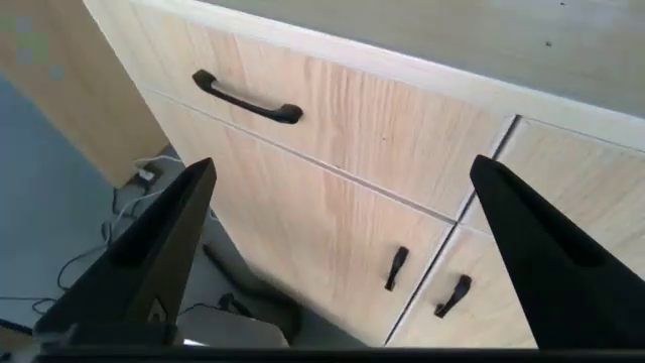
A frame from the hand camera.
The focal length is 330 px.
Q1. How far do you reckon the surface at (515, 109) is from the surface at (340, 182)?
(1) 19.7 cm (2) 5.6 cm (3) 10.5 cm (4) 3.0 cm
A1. 1

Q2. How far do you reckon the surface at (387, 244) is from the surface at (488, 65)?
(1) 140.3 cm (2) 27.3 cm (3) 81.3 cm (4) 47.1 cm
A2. 2

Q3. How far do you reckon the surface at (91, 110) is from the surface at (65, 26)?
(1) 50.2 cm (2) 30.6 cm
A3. 2

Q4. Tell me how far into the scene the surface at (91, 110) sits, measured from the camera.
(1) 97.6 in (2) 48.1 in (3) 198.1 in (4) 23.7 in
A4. 2

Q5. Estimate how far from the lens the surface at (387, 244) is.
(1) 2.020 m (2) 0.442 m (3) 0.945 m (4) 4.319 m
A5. 2

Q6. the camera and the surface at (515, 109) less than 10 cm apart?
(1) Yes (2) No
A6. 2

